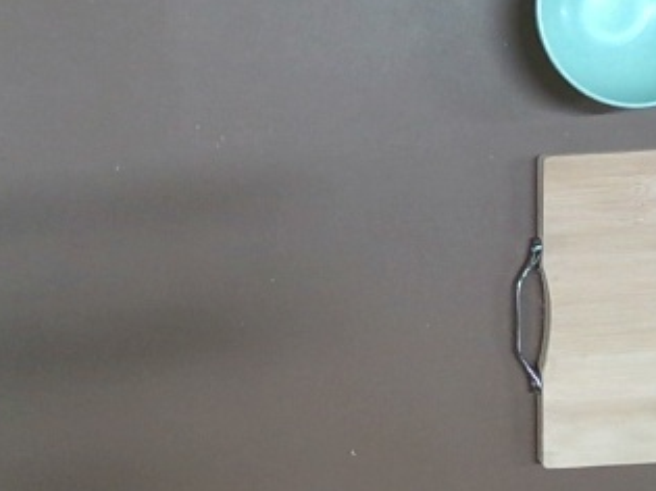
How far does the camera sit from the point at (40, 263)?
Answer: Approx. 58.0 cm.
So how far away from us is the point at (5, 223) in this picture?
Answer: Approx. 57.4 cm.
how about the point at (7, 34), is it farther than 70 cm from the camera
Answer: No.
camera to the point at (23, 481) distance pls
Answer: Approx. 61.5 cm.
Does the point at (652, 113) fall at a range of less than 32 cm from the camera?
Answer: No.
